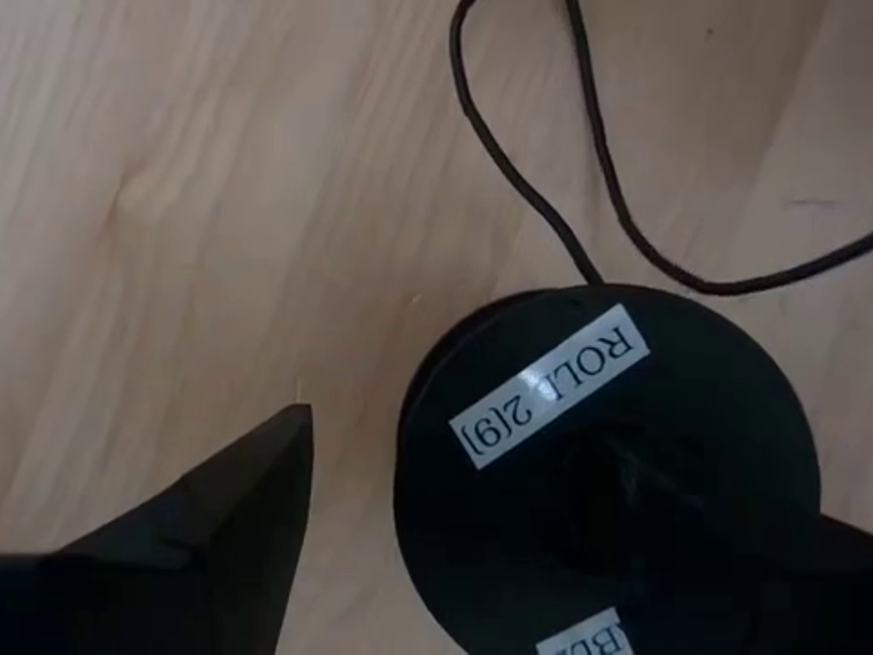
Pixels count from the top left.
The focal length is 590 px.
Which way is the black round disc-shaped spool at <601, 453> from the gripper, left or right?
right
